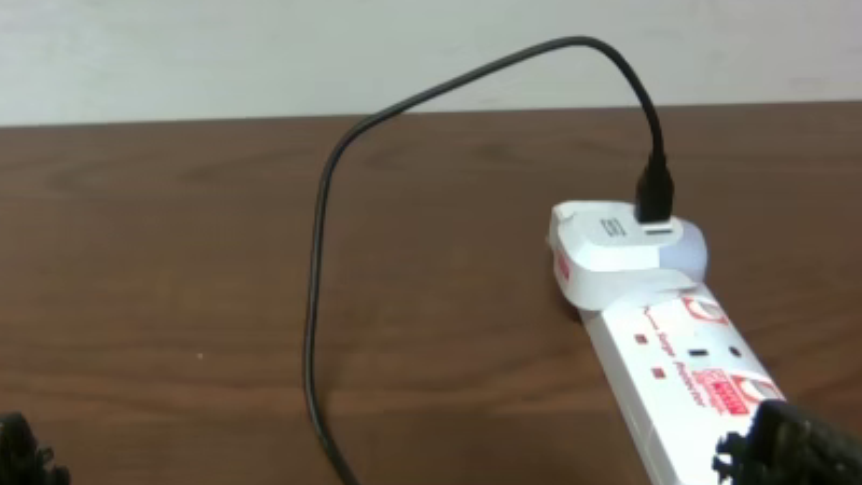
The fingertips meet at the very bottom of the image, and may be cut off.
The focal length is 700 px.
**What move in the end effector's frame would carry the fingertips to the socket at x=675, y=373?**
Right by 128 millimetres, down by 115 millimetres, forward by 177 millimetres.

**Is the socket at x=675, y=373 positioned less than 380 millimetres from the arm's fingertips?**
Yes.

